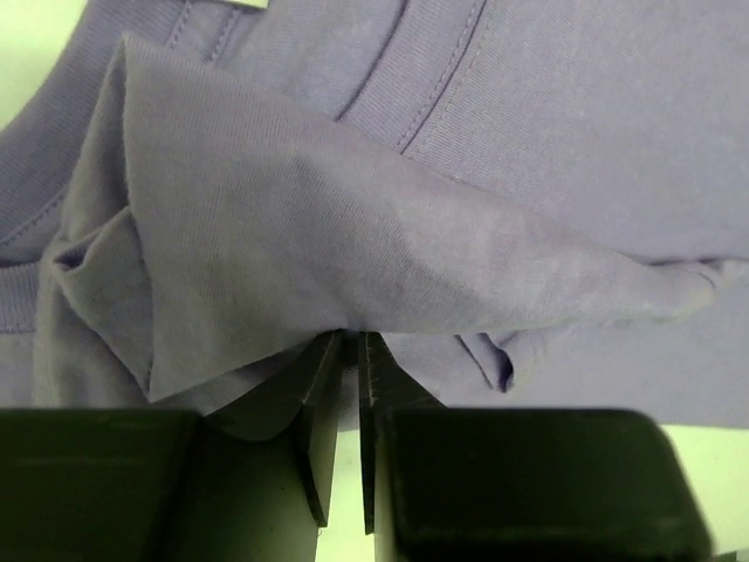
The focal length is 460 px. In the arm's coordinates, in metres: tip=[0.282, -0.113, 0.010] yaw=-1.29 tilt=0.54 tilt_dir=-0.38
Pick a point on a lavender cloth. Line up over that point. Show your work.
Lavender cloth: at (352, 211)
Spot straight below the gripper: (349, 337)
Gap right in the image ~ -0.001 m
Gap up in the image ~ 0.044 m
Image right, in the arm's axes = (cos(yaw), sin(yaw)) = (cos(-1.29), sin(-1.29)) = (0.277, -0.961)
Image up, in the arm's axes = (-sin(yaw), cos(yaw)) = (0.961, 0.277)
Move = gap right * image right + gap up * image up = -0.001 * (0.277, -0.961) + 0.044 * (0.961, 0.277) = (0.042, 0.013) m
Goal = tip + move = (0.282, -0.113) + (0.042, 0.013) = (0.324, -0.100) m
Distance to move = sqrt(0.042**2 + 0.013**2) = 0.044 m
Lined up to begin with (within 0.02 m)? 0.044 >= 0.02, so no
